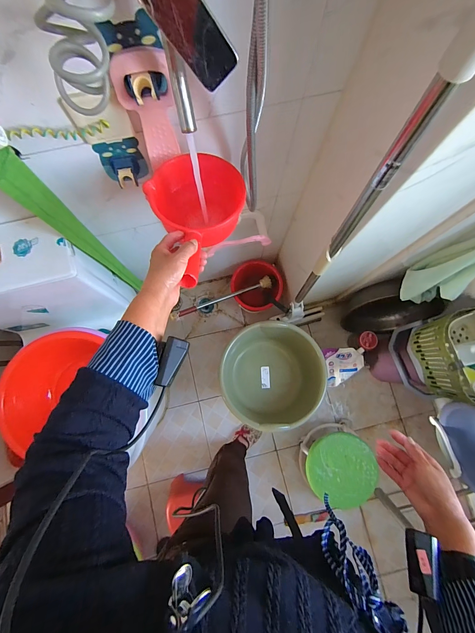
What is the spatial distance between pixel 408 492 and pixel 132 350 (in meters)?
0.515

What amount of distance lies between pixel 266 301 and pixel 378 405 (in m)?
0.702

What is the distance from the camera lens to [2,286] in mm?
628

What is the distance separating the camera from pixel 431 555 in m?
0.356

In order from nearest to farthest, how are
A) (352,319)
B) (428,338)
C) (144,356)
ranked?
(144,356), (428,338), (352,319)

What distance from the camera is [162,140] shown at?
20.19 inches

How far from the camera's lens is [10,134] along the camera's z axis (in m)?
0.444

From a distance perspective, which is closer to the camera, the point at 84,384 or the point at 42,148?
the point at 84,384

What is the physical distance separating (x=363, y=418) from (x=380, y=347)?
1.108 feet

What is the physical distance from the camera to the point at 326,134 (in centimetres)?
62.5

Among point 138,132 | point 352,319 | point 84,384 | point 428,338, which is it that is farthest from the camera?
point 352,319

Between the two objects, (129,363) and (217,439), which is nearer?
(129,363)

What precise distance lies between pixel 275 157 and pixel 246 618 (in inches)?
30.81

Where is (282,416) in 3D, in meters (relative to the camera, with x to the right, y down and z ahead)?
(0.165, 0.370, 1.008)

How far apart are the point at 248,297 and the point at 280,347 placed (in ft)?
1.188

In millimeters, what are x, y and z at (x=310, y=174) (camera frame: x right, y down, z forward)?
(196, -378, 762)

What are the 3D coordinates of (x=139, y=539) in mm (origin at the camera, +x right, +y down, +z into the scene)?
(-408, 932, 1119)

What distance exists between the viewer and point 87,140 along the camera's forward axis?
497 mm

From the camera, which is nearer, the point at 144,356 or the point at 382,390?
the point at 144,356

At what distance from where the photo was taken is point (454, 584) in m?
0.336

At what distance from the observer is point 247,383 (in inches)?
39.99

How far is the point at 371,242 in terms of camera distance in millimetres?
978

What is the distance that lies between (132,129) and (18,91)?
15.6 cm
